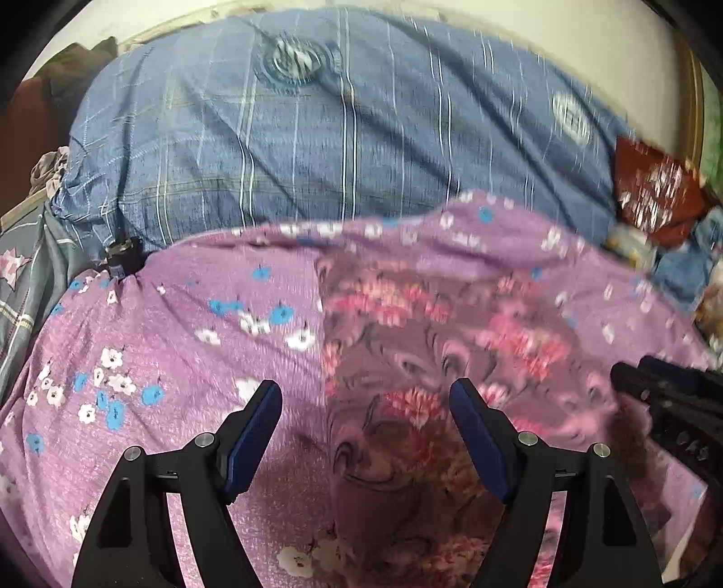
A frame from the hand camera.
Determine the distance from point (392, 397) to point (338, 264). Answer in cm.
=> The vector from point (392, 397) to point (338, 264) has a length of 14.1 cm.
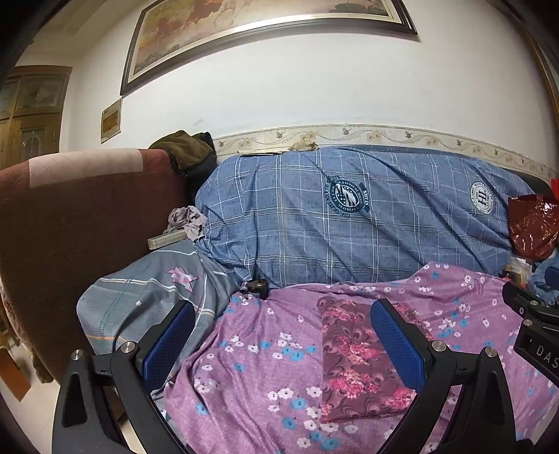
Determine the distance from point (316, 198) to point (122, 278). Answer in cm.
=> The vector from point (316, 198) to point (122, 278) has a length of 72.5 cm.
